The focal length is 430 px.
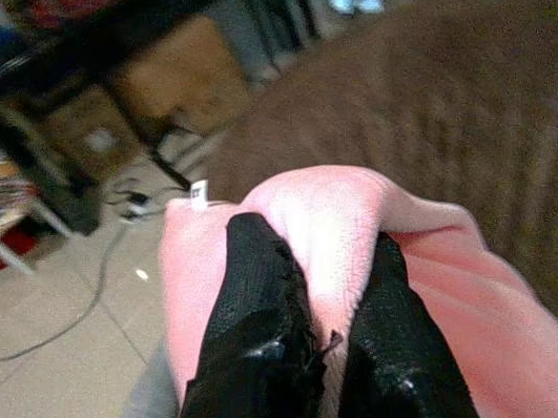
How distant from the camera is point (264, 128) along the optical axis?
0.588 metres

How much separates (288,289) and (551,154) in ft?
1.460

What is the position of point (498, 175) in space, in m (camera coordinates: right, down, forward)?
(0.239, -0.036, 0.465)

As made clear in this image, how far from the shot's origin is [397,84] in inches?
20.37

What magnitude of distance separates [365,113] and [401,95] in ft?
0.171

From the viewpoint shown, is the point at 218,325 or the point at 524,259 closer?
the point at 218,325

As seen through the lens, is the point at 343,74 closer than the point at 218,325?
No

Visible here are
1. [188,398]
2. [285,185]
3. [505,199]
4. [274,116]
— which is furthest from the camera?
[274,116]

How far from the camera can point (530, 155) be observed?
1.419 ft

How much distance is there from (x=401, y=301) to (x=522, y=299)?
0.080 meters

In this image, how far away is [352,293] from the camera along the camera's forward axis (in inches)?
2.58

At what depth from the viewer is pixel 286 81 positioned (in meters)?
0.586

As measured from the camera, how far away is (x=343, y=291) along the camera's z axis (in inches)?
2.59

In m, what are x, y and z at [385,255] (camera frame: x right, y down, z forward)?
(0.018, 0.008, 0.074)

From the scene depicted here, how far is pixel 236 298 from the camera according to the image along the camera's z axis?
0.066 meters

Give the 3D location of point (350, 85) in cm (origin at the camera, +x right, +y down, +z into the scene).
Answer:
(9.2, -16.0, 54.7)

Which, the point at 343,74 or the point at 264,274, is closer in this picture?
the point at 264,274

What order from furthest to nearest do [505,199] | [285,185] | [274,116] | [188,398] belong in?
1. [274,116]
2. [505,199]
3. [285,185]
4. [188,398]

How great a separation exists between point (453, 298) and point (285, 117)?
48.8cm

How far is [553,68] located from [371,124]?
0.674 feet

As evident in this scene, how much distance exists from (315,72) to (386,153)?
14.3 cm

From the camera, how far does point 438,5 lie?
0.484 meters

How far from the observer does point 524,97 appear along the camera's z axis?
42.3 centimetres
